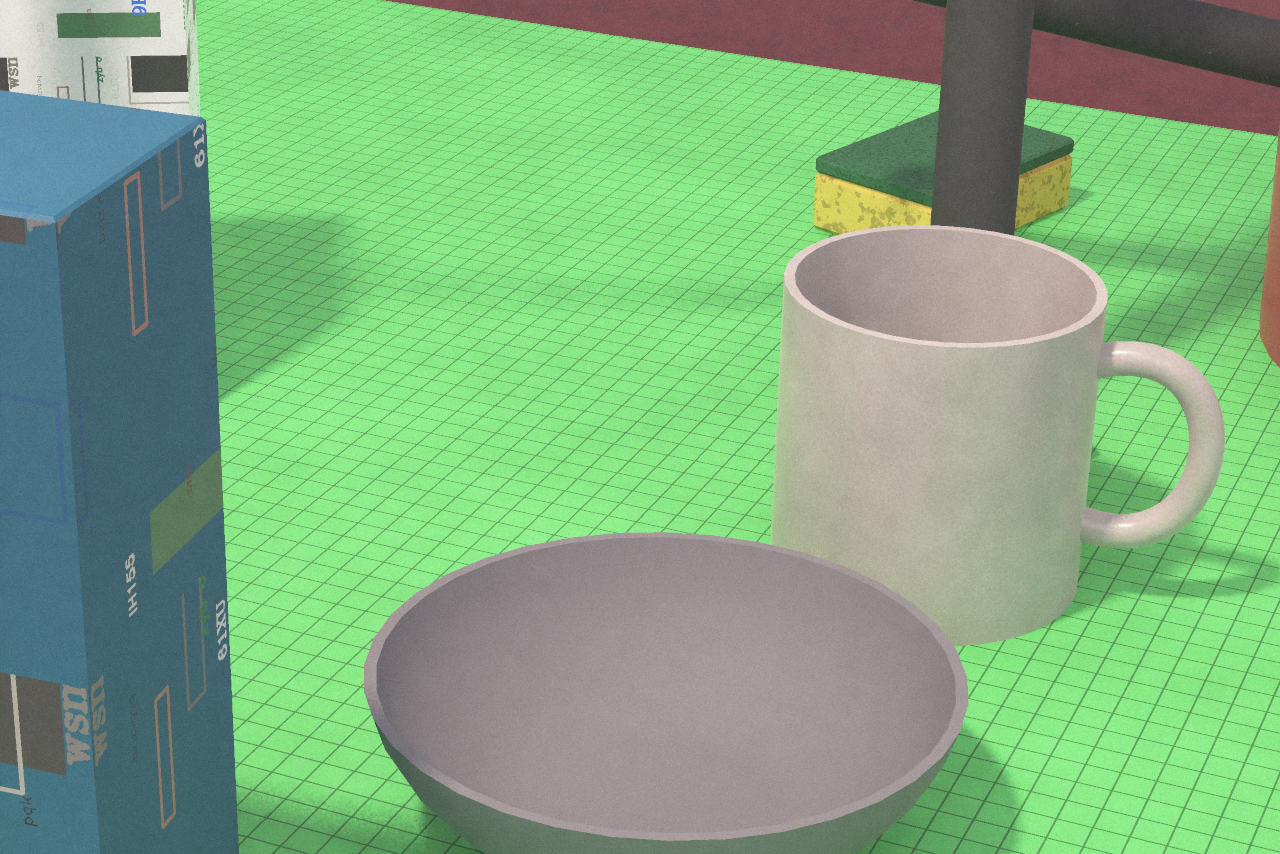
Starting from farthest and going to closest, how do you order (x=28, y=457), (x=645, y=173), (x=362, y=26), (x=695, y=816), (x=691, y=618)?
(x=362, y=26) > (x=645, y=173) > (x=691, y=618) > (x=695, y=816) > (x=28, y=457)

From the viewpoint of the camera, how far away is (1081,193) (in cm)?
110.0

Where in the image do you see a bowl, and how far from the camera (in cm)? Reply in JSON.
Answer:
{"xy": [664, 699], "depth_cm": 71.9}

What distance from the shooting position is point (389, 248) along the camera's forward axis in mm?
1027

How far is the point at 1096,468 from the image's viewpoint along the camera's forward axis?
0.870 m

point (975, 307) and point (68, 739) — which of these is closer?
point (68, 739)

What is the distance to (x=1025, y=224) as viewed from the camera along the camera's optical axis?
3.487 ft

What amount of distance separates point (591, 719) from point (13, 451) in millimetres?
240

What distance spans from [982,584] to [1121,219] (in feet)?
1.159

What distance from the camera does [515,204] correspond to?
1.072m

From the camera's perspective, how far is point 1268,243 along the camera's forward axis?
37.94 inches

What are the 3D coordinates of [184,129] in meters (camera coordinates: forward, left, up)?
(0.531, 0.088, 0.058)

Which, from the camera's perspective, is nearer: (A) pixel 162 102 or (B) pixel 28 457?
(B) pixel 28 457

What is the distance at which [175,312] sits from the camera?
0.538 metres

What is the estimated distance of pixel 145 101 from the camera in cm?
84.5

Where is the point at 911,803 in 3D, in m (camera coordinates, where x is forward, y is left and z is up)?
(0.633, -0.063, -0.087)

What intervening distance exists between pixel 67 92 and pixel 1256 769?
16.08 inches

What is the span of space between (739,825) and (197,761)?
0.152m
